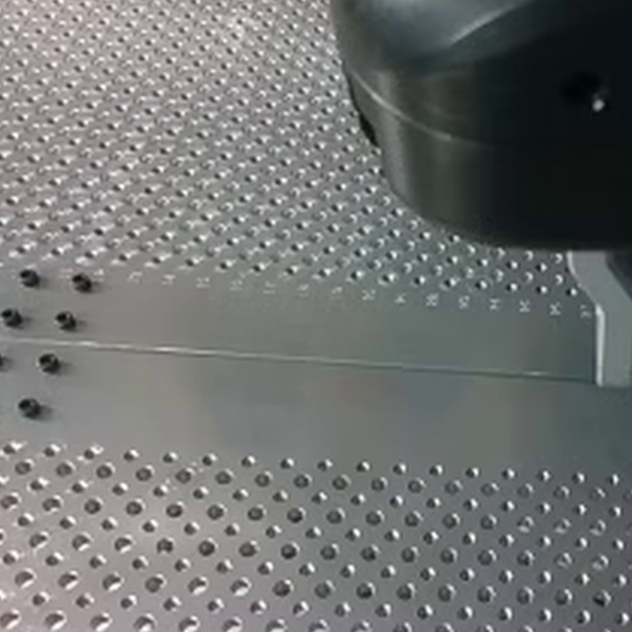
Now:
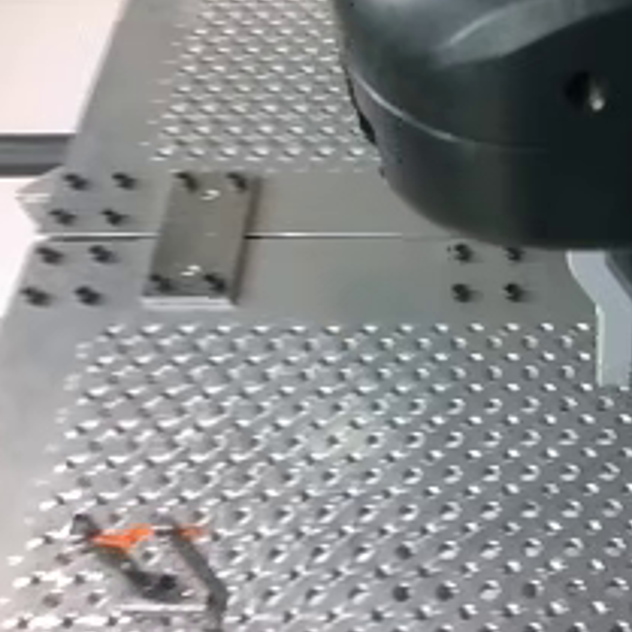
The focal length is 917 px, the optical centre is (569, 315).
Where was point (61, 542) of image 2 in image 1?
out of view
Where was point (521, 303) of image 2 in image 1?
[35, 422]
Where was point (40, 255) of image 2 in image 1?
out of view
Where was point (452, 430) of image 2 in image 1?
out of view
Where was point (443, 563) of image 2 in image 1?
out of view
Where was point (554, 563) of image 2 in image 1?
out of view
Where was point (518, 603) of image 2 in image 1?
out of view
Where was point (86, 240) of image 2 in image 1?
out of view
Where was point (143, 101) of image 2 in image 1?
out of view
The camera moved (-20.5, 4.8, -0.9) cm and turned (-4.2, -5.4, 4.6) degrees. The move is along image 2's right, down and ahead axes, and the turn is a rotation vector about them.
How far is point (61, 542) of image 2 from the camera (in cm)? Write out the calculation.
In image 1: out of view, so can't triangulate
Estimated depth ≈ 44.1 cm
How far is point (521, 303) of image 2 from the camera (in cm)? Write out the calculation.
In image 1: (35, 422)
Lens distortion: small
Without the rotation = (35, 422) rotated by (4.2, 5.4, -4.6) degrees = (155, 388)
Disparity in x = 155 - 521 = -366 px
Pixels from centre = 155 - 569 = -414 px
Depth = (focal length · move right - pixels from centre · move ahead) / disparity = (917 · (-20.5) - (-414) · (-0.9)) / (-366) = (-18798.5 - 372.6) / (-366) = -19171.1 / (-366) = 52.4 cm
